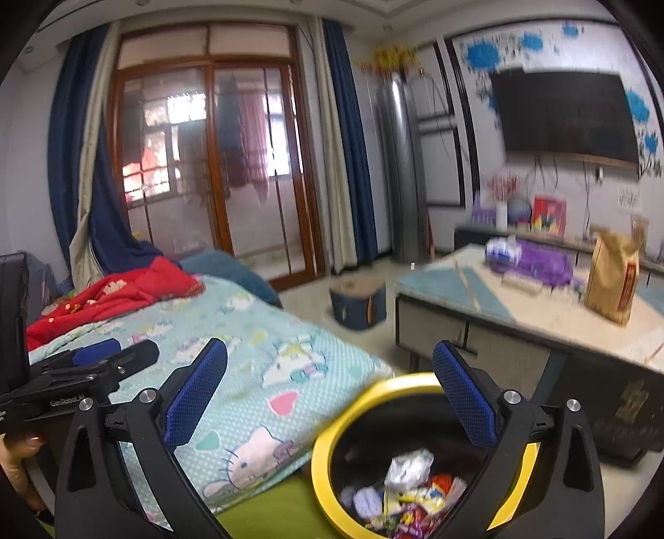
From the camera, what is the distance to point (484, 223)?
178.3 centimetres

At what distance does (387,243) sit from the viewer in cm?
260.5

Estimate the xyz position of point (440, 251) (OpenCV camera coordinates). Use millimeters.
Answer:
(1144, -220, 2469)

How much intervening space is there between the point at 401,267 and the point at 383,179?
91.2 cm

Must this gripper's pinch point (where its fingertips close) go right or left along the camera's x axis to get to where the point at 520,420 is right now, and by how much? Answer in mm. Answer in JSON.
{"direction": "right", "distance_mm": 56}

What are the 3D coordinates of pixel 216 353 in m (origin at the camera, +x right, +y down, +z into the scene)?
(-0.049, 0.035, 0.099)

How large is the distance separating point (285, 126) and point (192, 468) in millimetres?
2406

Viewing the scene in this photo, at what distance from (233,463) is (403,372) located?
99.0cm

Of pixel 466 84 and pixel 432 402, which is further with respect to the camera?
pixel 466 84

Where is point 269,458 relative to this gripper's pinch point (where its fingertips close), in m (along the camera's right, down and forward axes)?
(-0.063, 0.154, 0.074)

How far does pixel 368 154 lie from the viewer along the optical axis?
227.9 centimetres

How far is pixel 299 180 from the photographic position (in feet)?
7.21

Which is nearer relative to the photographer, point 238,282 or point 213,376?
point 213,376

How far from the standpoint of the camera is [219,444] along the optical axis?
0.20 meters

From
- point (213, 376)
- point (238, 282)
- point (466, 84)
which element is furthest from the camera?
point (466, 84)

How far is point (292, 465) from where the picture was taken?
237 mm

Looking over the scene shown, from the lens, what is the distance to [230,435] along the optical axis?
0.21m

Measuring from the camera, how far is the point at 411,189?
2.17 meters

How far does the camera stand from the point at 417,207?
2227 mm

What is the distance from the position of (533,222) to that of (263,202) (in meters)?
2.24

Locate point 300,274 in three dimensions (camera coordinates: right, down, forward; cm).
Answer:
(-26.9, 1.9, 234.9)

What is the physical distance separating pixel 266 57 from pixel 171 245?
73.13 inches

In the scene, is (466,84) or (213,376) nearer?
(213,376)

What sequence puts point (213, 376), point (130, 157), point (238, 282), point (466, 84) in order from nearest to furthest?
point (213, 376)
point (238, 282)
point (130, 157)
point (466, 84)

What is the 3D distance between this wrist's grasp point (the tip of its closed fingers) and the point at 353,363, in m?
0.22

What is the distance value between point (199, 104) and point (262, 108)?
571 mm

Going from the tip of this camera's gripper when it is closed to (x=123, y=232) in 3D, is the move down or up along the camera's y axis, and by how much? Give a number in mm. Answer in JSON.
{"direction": "up", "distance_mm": 290}
